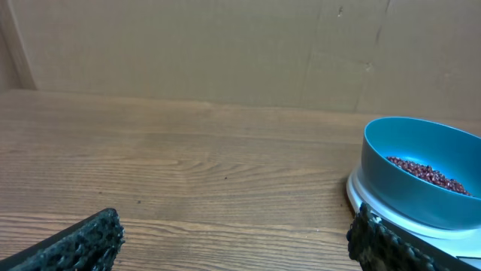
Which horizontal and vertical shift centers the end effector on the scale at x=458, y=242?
Slide 24.1 centimetres to the right and 15.1 centimetres down.
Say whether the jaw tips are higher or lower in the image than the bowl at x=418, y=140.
In the image, the jaw tips appear lower than the bowl at x=418, y=140.
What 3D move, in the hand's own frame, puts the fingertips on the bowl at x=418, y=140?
The TCP reaches the bowl at x=418, y=140 after a tool-frame translation of 26.2 centimetres to the right, 9.1 centimetres down and 24.9 centimetres forward.
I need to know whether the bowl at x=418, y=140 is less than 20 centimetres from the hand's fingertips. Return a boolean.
false
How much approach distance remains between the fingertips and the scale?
Still 11.9 centimetres.
